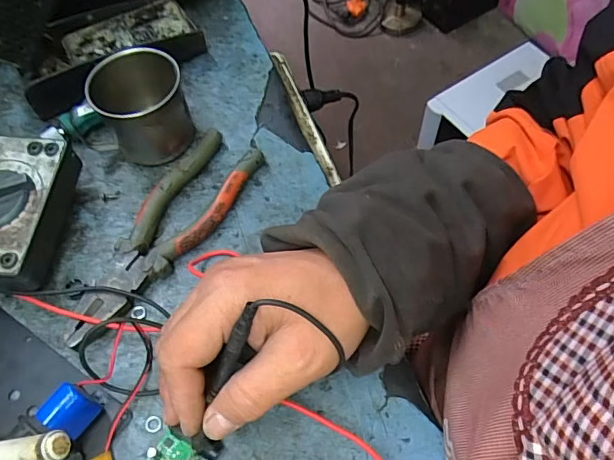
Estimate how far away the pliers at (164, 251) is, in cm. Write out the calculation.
Opposite edges: (66, 340), (264, 158)
Real span parallel to the image plane ≈ 19.8 cm
Span in pixels = √((264 - 66)² + (340 - 158)²) = 269 px
Focal length ≈ 490 px
Depth = focal length × real span / span in pixels = 490 × 19.8 / 269 = 36.1 cm
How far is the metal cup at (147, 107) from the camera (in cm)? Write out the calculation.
Opposite edges: (111, 54), (181, 155)
Real span parallel to the image plane ≈ 9.6 cm
Span in pixels = √((181 - 111)² + (155 - 54)²) = 123 px
Depth = focal length × real span / span in pixels = 490 × 9.6 / 123 = 38.2 cm
